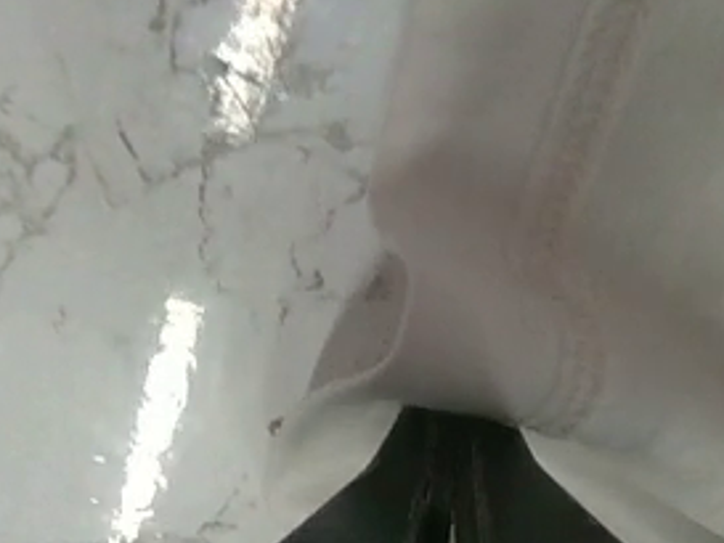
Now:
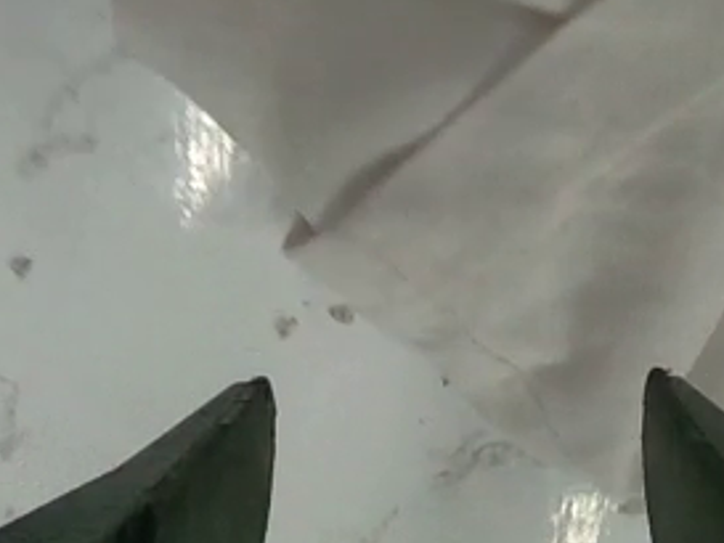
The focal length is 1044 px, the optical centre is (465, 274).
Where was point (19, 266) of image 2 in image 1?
out of view
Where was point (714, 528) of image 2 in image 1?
on the gripper
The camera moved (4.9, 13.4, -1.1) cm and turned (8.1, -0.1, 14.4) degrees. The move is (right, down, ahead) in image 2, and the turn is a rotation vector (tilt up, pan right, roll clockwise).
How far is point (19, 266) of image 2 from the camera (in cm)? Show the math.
Same point in image 1: out of view, so can't triangulate
Estimated depth ≈ 20.7 cm
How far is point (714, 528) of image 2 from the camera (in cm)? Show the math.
Same point in image 1: it moves with the camera, so can't triangulate
Estimated depth ≈ 10.7 cm
